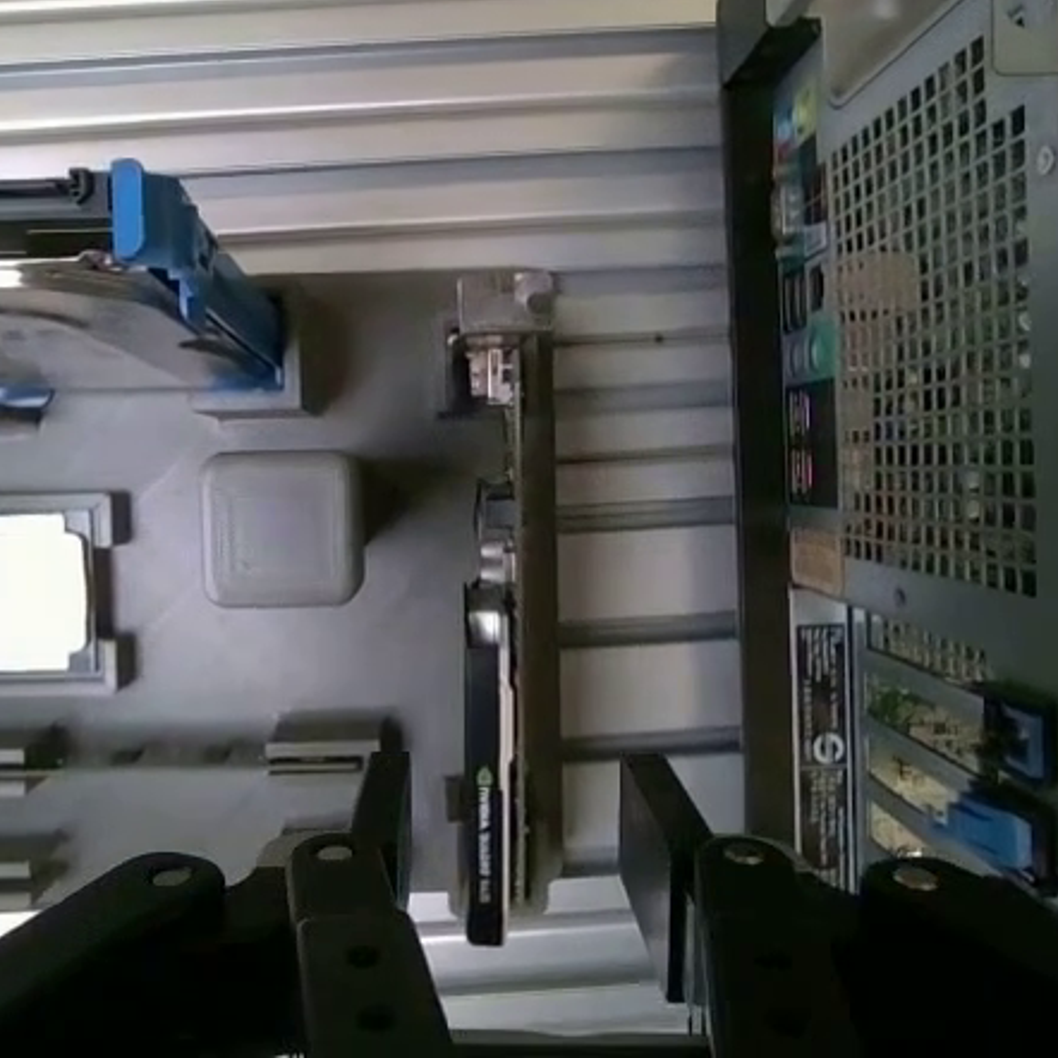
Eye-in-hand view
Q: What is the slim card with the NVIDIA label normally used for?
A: It is a graphics card, used to process graphics and other heavy computing in a computer.
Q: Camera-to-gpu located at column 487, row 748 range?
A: 23.9 centimetres
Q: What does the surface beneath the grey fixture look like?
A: It is a silvery metal surface with long parallel grooves.
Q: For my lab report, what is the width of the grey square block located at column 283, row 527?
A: 3.0 centimetres
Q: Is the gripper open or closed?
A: It is open.
